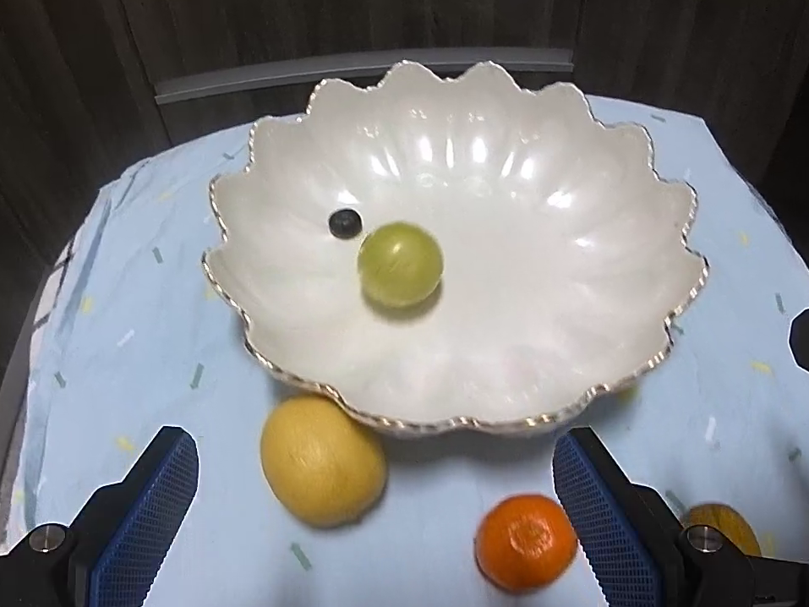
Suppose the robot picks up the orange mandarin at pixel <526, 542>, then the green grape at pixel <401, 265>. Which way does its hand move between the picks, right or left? Left
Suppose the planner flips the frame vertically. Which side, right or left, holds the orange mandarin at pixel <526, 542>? Right
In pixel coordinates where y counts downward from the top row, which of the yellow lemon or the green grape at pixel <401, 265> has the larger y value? The yellow lemon
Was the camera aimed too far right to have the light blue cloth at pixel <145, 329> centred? Yes
